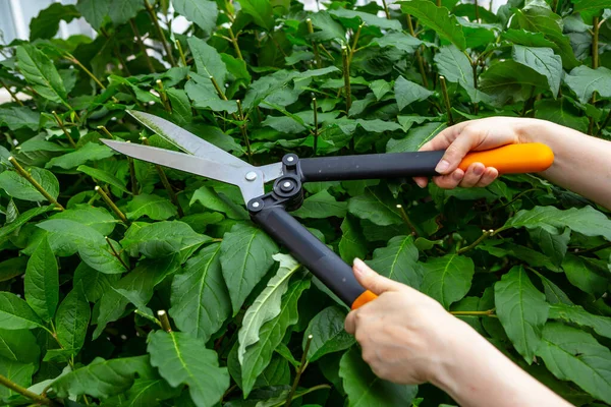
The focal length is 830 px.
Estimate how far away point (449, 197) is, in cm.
115.6
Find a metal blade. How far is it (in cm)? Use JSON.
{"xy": [197, 166], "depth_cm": 109.0}
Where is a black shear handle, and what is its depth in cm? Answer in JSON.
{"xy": [314, 255], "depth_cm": 98.0}
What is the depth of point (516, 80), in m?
1.199
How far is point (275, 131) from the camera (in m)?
1.210
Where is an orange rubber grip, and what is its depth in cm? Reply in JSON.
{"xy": [512, 159], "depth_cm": 106.5}
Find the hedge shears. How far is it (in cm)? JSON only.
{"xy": [309, 172], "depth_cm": 108.3}
